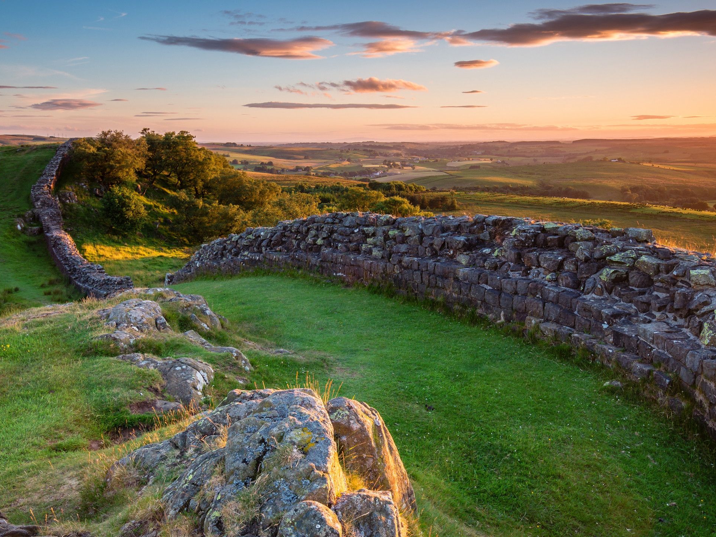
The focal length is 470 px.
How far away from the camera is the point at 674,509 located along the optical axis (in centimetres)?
568

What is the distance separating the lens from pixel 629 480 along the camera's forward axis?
6.06 meters

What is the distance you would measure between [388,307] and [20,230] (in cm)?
3142

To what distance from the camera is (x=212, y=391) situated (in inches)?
291

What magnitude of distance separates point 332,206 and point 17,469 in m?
49.0

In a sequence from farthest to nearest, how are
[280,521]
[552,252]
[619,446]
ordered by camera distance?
[552,252], [619,446], [280,521]

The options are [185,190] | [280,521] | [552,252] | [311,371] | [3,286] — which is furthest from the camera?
[185,190]

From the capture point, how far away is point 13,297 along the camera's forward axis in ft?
72.7

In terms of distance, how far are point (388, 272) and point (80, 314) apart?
26.8 ft

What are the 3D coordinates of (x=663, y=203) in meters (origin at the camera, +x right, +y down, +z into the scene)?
(29.90, -6.36, 47.94)

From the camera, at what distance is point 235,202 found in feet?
176

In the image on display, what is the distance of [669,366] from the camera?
7.56m

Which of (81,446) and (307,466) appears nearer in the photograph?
(307,466)

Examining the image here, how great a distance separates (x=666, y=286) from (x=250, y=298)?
425 inches

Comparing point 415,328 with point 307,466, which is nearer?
point 307,466

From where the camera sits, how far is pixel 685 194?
5969 centimetres

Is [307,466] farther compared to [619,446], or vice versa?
[619,446]

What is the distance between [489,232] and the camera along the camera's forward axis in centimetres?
1253

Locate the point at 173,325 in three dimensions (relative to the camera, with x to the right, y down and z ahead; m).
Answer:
(-4.08, 1.26, 10.18)

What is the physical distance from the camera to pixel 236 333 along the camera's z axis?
1134cm

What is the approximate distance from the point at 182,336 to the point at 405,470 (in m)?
6.10

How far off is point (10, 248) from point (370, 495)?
113ft

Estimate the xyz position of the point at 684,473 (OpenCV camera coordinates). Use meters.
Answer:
(4.15, 2.61, 6.24)
